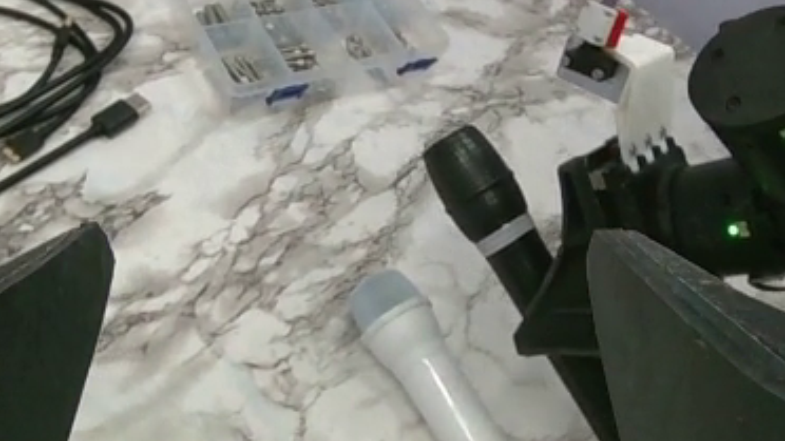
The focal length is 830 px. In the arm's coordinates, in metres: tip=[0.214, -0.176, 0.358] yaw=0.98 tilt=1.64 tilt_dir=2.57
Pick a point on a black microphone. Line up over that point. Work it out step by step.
Black microphone: pixel (480, 193)
Going straight down, the gripper lands: below the picture
Offset right in the picture ≈ 0.113 m
Offset up in the picture ≈ 0.217 m
Picture right, in the arm's axes = (cos(yaw), sin(yaw)) = (cos(0.98), sin(0.98)) = (0.557, 0.830)
Picture up, in the arm's axes = (-sin(yaw), cos(yaw)) = (-0.830, 0.557)
Move = offset right × picture right + offset up × picture up = 0.113 × (0.557, 0.830) + 0.217 × (-0.830, 0.557) = (-0.117, 0.215) m
Target = tip + move = (0.214, -0.176) + (-0.117, 0.215) = (0.097, 0.039) m
Distance to move = √((-0.117)² + 0.215²) = 0.245 m
Already lined up (within 0.02 m)? 0.245 ≥ 0.02, so no
